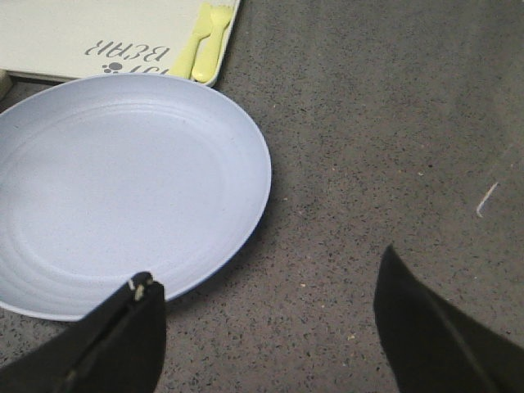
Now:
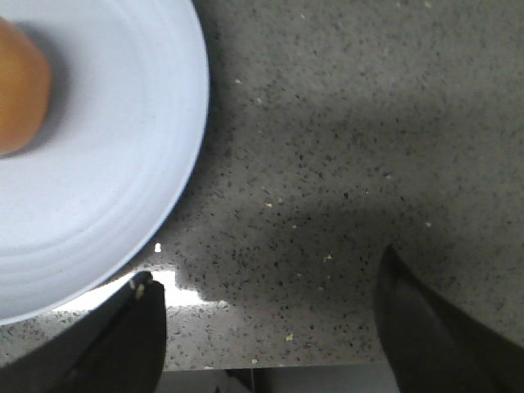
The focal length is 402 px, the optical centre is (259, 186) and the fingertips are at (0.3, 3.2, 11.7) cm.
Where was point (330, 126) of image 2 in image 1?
[353, 237]
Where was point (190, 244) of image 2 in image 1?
[233, 306]
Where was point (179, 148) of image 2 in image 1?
[240, 226]
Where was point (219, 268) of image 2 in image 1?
[255, 331]
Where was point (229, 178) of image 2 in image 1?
[273, 261]
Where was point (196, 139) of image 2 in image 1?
[255, 218]
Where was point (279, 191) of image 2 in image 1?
[312, 276]
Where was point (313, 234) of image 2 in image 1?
[339, 315]
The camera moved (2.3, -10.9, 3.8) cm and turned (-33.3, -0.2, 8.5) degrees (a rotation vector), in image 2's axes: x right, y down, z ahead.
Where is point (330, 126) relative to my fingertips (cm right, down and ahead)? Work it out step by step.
Same point in image 1: (353, 237)
Lens distortion: small
Without the rotation = (353, 237) rotated by (33.3, 0.2, -8.5) degrees = (354, -27)
Shift in y = -27 - 126 = -153 px
Pixels from centre = -27 - 186 = -213 px
Depth = (focal length · move down - pixels from centre · move ahead) / shift = (402 · (-10.9) - (-213) · 3.8) / (-153) = (-4381.8 - (-809.4)) / (-153) = -3572.4 / (-153) = 23.3 cm
Right of the camera = (x - centre x) · depth / focal length = (330 - 259) · 23.3 / 402 = 4.1 cm
Down from the camera = (y - centre y) · depth / focal length = (126 - 186) · 23.3 / 402 = -3.5 cm
Offset = (right, down, depth) - fingertips = (4.1, -3.5, 23.3) - (0.3, 3.2, 11.7) = (3.8, -6.7, 11.6) cm
Would closing now pinch that exact spot? no
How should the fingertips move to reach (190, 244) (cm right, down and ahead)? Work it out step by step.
Same point in image 1: (233, 306)
Lens distortion: small
Without the rotation = (233, 306) rotated by (33.3, 0.2, -8.5) degrees = (235, 69)
Shift in y = 69 - 244 = -175 px
Pixels from centre = 69 - 186 = -117 px
Depth = (focal length · move down - pixels from centre · move ahead) / shift = (402 · (-10.9) - (-117) · 3.8) / (-175) = (-4381.8 - (-444.6)) / (-175) = -3937.2 / (-175) = 22.5 cm
Right of the camera = (x - centre x) · depth / focal length = (190 - 259) · 22.5 / 402 = -3.9 cm
Down from the camera = (y - centre y) · depth / focal length = (244 - 186) · 22.5 / 402 = 3.2 cm
Offset = (right, down, depth) - fingertips = (-3.9, 3.2, 22.5) - (0.3, 3.2, 11.7) = (-4.2, 0.0, 10.8) cm
Would closing now pinch that exact spot? no
